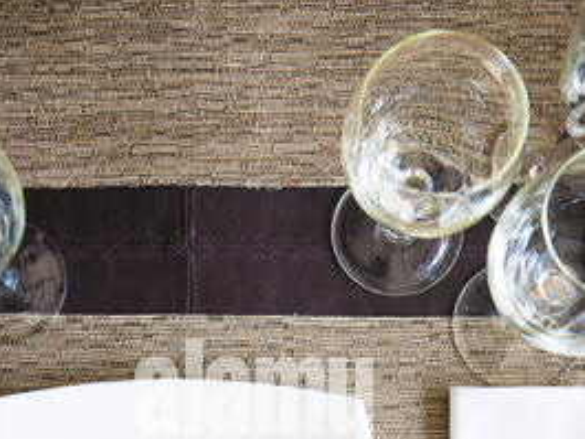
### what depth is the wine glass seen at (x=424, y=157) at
It's roughly 80.6 centimeters from the lens.

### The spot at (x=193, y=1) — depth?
Looks like 85.5 centimeters.

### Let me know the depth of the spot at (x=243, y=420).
Around 81.7 centimeters.

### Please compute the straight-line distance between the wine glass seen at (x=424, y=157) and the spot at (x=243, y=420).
About 18.2 centimeters apart.

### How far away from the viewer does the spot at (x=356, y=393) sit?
Close to 84.0 centimeters.

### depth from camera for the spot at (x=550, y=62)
Estimated at 84.8 centimeters.

